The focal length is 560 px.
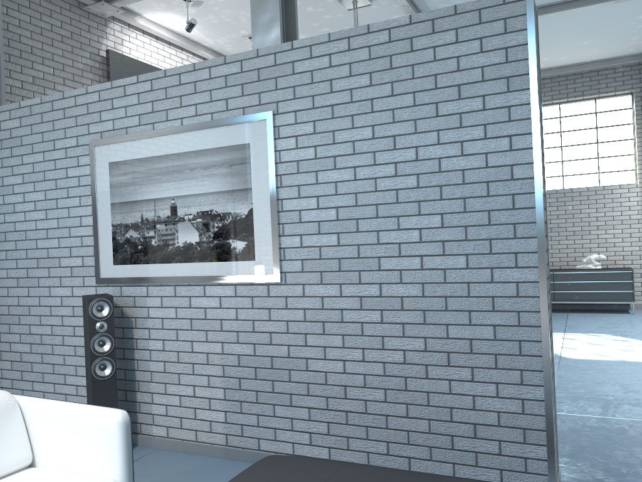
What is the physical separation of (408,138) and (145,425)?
257cm

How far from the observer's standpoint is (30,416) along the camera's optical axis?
2.57 m

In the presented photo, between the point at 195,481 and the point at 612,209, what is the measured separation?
8201mm

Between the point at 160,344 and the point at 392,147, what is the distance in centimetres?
200

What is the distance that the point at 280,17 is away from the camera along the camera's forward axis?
331 cm

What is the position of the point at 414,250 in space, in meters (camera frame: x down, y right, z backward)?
(0.05, 0.49, -2.95)

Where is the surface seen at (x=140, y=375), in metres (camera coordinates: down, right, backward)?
(0.91, -1.23, -3.78)

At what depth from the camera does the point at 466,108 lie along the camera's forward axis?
2818 mm

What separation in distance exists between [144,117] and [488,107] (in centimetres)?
223

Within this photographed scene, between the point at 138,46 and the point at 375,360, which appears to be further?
the point at 138,46

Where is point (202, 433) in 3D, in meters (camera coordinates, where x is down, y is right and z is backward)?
(1.24, -0.76, -3.57)

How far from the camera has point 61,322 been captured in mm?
4092

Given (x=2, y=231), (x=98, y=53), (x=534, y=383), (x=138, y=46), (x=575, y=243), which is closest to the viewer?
(x=534, y=383)

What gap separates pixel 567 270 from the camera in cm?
893

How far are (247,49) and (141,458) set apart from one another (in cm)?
571

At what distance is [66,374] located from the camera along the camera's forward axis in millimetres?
4083

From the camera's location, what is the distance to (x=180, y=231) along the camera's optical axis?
3586mm

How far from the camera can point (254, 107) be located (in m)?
3.35

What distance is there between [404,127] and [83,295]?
258cm

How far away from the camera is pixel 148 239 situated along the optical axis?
3702 millimetres

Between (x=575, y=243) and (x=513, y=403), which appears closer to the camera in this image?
(x=513, y=403)

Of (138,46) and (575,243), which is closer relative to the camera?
(138,46)

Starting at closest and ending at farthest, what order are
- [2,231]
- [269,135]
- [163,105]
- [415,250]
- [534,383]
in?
[534,383] → [415,250] → [269,135] → [163,105] → [2,231]
